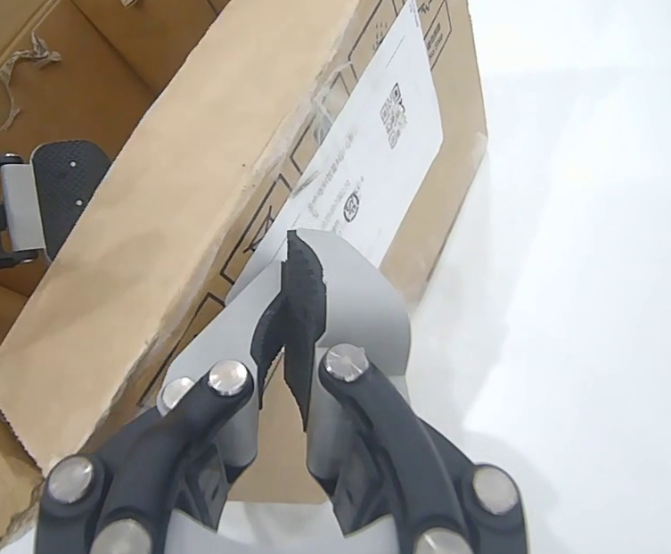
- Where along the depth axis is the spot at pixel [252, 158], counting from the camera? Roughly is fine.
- Roughly 5 in
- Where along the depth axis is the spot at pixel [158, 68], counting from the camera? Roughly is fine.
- Roughly 13 in
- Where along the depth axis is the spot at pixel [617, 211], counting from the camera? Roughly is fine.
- Roughly 9 in
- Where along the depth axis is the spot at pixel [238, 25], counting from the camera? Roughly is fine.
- Roughly 6 in
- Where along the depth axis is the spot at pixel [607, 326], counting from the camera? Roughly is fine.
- Roughly 8 in
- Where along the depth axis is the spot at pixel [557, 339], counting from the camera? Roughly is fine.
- Roughly 8 in
